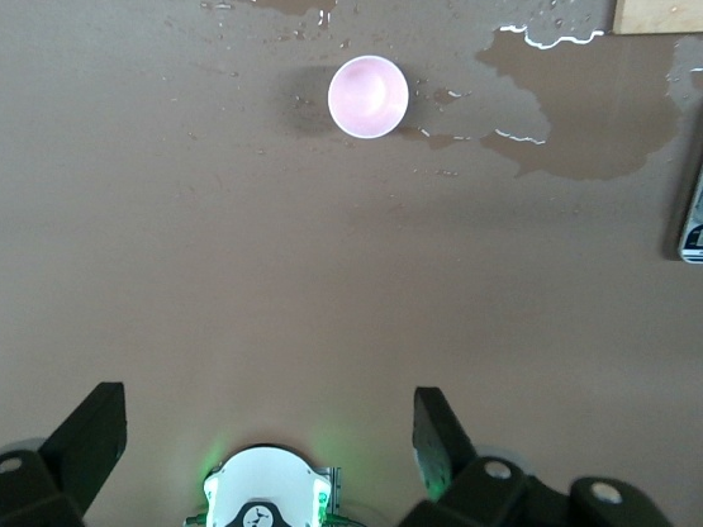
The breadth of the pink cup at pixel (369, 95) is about 7.9 centimetres.
